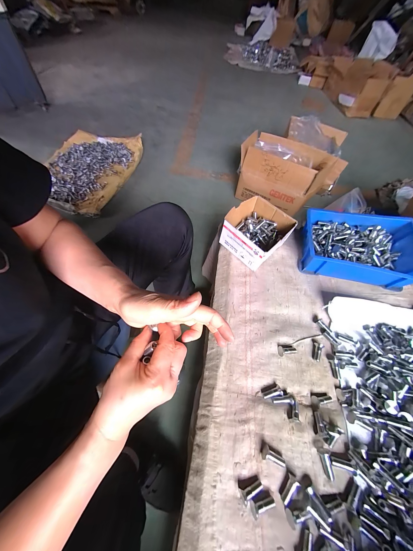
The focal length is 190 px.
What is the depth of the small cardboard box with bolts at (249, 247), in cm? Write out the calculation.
Edges: (274, 206), (233, 255)
True size: about 16.9 cm
Size in the image = sqrt((274 - 233)^2 + (255 - 206)^2) = 64 px
Distance from the camera = focal length * true size / size in the image = 190 * 16.9 / 64 = 50.2 cm
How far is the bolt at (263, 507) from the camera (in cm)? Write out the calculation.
Edges: (251, 511), (274, 501)
True size: about 3.7 cm
Size in the image = sqrt((274 - 251)^2 + (511 - 501)^2) = 25 px
Distance from the camera = focal length * true size / size in the image = 190 * 3.7 / 25 = 28.1 cm
